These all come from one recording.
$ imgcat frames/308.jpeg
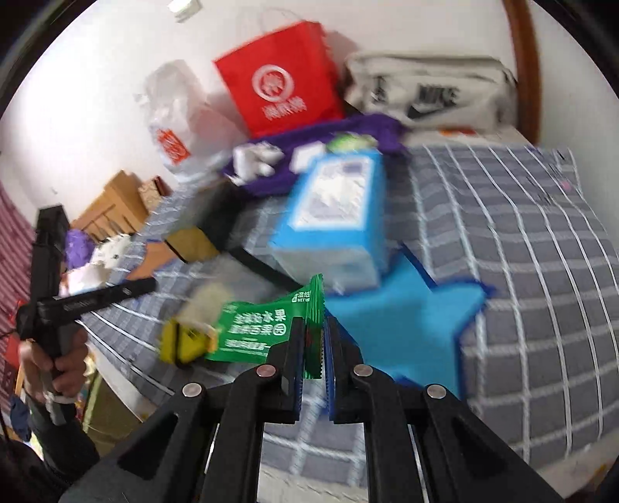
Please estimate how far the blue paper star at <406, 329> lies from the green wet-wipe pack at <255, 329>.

11.4 cm

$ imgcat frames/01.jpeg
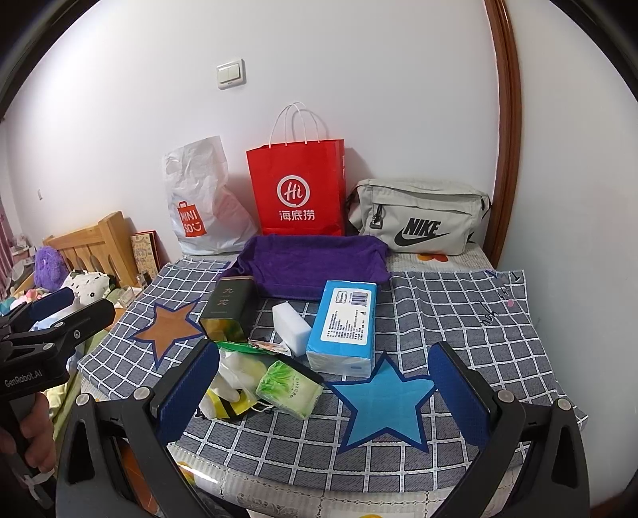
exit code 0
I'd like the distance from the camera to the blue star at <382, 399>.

30.1 cm

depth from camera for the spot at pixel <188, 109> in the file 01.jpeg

57.7 cm

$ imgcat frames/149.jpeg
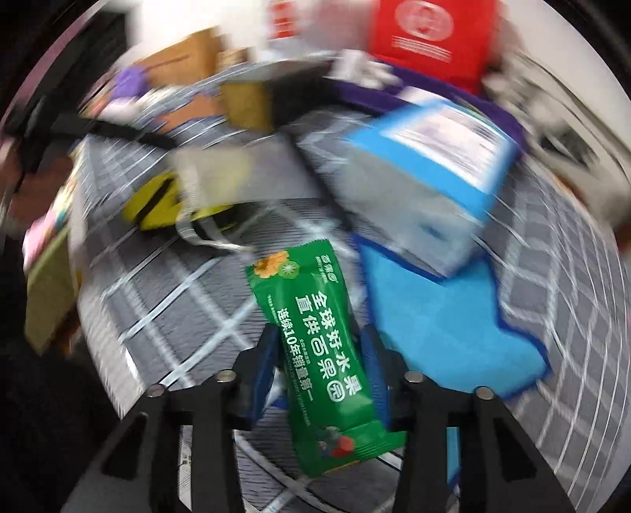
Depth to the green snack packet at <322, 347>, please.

10.4 cm

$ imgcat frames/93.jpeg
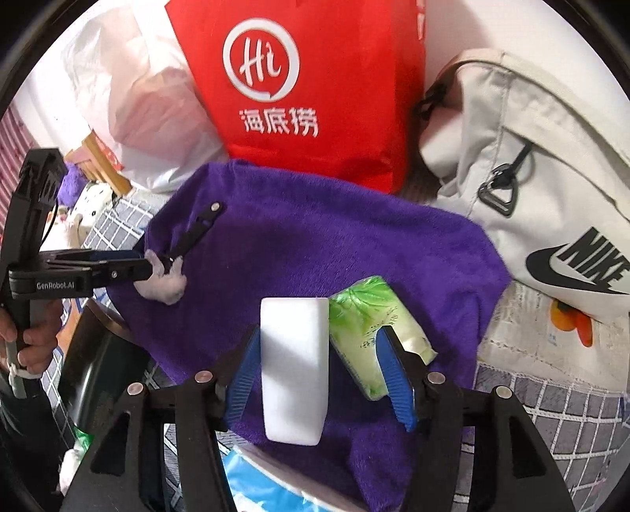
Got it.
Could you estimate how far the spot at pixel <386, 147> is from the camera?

17.5 cm

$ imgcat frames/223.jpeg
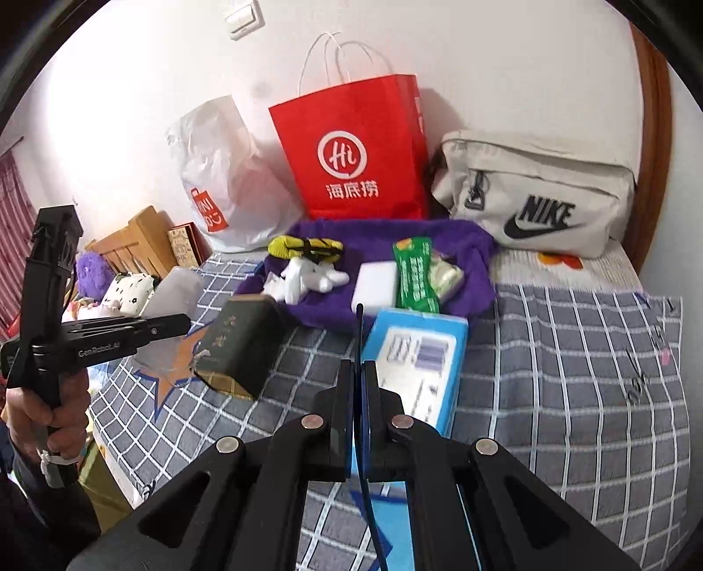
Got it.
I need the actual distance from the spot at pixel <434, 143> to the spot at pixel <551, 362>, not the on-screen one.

41.4 cm

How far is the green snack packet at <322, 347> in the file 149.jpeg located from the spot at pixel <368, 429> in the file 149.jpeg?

4.2 cm

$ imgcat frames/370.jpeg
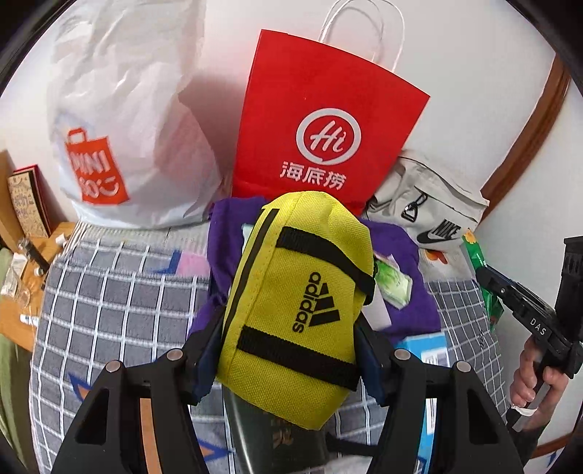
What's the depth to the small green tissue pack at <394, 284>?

31.8 cm

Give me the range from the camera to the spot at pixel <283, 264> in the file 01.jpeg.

59.7 cm

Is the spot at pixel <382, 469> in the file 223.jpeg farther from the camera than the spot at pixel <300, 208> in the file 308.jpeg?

no

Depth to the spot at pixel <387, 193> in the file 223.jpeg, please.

41.8 cm

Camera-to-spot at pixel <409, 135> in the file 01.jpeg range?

57.5 cm

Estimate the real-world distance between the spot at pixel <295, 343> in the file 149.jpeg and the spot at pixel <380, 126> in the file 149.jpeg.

13.3 cm

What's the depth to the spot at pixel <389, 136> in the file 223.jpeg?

34.7 cm

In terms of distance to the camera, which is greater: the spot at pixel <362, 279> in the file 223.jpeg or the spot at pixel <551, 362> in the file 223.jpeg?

the spot at pixel <362, 279> in the file 223.jpeg

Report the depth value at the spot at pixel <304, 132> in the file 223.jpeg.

38.3 cm

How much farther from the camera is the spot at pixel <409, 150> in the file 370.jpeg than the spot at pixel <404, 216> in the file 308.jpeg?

6.5 cm

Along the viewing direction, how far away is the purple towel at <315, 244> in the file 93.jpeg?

22.2 cm

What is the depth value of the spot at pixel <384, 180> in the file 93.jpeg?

20.5 cm

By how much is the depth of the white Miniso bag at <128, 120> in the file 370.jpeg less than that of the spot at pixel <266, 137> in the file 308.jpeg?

35.2 cm

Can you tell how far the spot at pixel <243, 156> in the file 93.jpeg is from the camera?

26.9 cm

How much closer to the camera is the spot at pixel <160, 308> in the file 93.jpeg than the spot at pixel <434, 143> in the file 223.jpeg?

22.6 cm

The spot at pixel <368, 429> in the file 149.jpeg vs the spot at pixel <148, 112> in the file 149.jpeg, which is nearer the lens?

the spot at pixel <368, 429> in the file 149.jpeg

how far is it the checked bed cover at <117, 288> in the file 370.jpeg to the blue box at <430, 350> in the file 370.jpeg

41.3 cm

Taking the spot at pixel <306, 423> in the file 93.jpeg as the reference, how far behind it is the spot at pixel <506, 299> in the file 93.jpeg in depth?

7.5 cm

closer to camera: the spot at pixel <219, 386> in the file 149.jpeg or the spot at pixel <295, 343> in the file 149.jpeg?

the spot at pixel <219, 386> in the file 149.jpeg

